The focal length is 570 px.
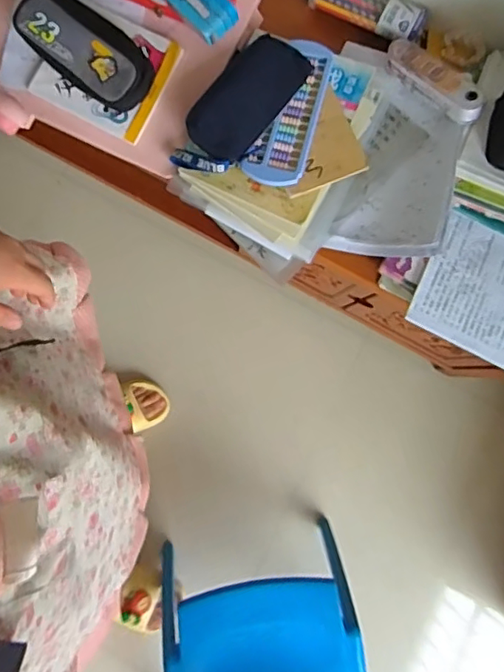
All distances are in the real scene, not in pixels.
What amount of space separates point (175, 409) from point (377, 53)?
0.91m

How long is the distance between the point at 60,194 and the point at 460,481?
3.850ft

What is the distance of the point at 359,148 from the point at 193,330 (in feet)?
2.35

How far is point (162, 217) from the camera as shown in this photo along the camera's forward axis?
4.385ft

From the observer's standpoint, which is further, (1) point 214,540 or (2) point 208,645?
(1) point 214,540

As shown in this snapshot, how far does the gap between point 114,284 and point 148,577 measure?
2.099ft

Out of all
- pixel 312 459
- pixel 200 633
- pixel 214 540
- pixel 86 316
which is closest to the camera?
pixel 86 316

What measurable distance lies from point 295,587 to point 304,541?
0.811 feet

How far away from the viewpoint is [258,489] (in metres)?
1.33

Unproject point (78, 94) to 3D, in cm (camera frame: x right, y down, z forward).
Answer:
(-27.3, -38.0, 83.1)

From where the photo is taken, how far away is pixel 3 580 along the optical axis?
39.5 cm

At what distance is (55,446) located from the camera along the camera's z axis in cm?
50.7

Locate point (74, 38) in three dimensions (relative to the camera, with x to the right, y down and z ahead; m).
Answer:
(-0.262, -0.438, 0.761)

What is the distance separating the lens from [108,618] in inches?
29.38

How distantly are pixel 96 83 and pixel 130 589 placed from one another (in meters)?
0.92

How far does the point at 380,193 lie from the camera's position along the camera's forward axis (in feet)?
2.81

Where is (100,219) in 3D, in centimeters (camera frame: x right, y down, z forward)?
(-37.3, -29.3, 135.5)

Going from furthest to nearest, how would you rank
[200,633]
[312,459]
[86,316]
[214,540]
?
1. [312,459]
2. [214,540]
3. [200,633]
4. [86,316]

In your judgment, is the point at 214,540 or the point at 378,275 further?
the point at 214,540

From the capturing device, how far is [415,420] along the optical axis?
4.809ft

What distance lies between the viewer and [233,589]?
1.02 meters

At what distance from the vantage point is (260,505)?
1.31 metres

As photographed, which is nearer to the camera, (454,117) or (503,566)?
(454,117)
